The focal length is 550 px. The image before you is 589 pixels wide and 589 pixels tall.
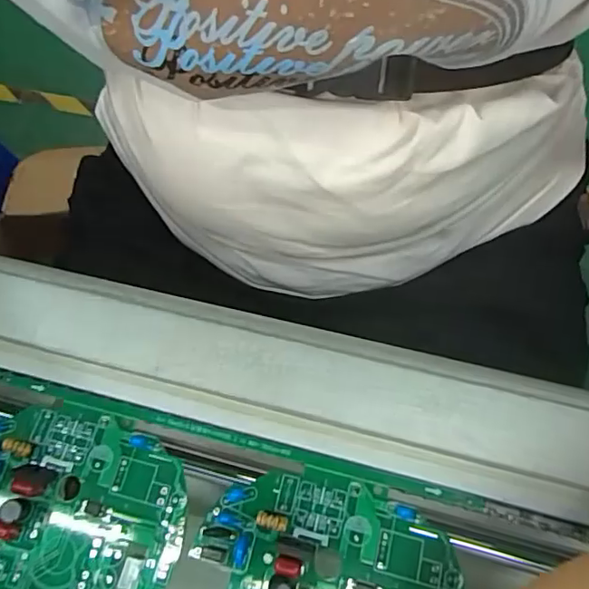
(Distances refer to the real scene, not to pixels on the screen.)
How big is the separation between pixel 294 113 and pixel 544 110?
5.09 inches

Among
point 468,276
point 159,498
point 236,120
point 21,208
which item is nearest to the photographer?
point 159,498

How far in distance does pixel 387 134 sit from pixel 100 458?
7.94 inches

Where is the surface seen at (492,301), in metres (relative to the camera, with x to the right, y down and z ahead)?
(0.148, 0.005, 0.410)

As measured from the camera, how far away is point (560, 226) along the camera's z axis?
399mm

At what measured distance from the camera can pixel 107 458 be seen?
0.22 metres

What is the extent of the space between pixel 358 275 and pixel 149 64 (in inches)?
7.77

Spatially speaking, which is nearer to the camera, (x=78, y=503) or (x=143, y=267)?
(x=78, y=503)

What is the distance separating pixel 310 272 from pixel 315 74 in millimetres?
176

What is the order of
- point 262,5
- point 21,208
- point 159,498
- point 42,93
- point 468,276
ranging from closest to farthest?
point 262,5
point 159,498
point 468,276
point 21,208
point 42,93

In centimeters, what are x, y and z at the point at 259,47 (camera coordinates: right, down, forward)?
(-1.3, -9.2, 20.3)

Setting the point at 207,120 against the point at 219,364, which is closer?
the point at 219,364

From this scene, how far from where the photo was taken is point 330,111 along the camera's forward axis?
27.1 centimetres

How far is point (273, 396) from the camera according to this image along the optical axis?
0.22 meters

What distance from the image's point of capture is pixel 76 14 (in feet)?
0.71

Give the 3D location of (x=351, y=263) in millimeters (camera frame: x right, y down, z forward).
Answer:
(37, -21, 359)

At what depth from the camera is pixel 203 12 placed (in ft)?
0.67

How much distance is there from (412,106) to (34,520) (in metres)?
0.25

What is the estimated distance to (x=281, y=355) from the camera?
0.728ft

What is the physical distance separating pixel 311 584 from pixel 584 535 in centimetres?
10.2

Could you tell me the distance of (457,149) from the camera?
0.27 meters

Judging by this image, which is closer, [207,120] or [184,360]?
[184,360]

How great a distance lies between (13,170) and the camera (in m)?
1.00
